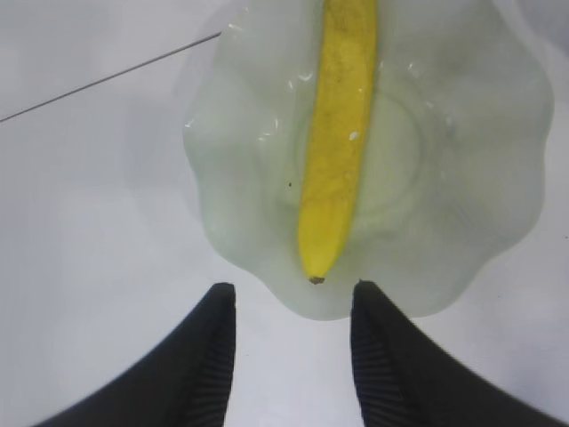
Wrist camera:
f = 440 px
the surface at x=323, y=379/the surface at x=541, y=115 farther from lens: the surface at x=323, y=379
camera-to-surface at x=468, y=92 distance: 28.3 cm
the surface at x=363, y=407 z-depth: 10.5 cm
